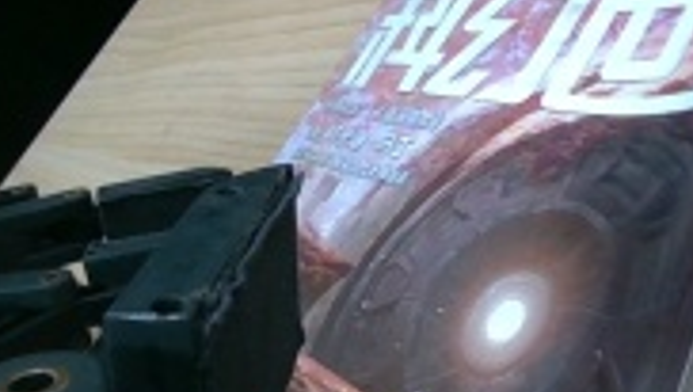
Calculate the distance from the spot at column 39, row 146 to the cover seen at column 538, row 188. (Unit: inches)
15 in.

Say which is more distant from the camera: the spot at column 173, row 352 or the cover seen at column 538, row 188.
The cover seen at column 538, row 188.

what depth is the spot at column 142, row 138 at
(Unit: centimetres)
38 cm.

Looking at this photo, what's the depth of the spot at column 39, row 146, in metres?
0.49 m.

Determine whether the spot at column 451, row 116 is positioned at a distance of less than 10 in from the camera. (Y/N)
Y.

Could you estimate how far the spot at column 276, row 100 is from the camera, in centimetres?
31 cm.

